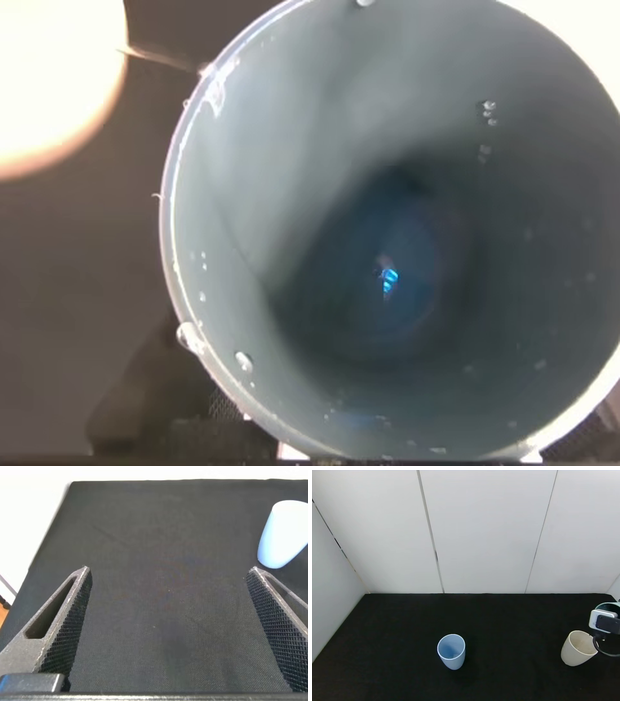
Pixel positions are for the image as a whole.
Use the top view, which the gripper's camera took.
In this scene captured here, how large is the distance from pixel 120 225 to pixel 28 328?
7.7 cm

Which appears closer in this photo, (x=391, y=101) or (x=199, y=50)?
(x=391, y=101)

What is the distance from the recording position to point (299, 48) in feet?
0.24

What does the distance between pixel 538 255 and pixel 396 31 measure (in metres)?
0.06

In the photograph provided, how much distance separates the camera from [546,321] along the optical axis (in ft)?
0.27

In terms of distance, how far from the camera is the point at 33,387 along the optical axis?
0.27 metres

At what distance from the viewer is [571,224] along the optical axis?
7.7 cm

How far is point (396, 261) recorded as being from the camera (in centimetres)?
14.0

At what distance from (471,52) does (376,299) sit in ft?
0.28

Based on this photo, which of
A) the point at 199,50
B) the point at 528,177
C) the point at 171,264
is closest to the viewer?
the point at 171,264

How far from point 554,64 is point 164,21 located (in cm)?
21.7

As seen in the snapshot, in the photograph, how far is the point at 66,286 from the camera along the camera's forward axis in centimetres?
25.6

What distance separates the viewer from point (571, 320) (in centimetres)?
7.3

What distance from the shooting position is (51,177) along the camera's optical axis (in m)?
0.23

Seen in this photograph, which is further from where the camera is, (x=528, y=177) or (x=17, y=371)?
(x=17, y=371)

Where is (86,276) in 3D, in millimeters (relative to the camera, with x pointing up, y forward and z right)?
(-26, 258, -131)

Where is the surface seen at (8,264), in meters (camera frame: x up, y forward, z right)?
(-0.017, 0.233, -0.158)
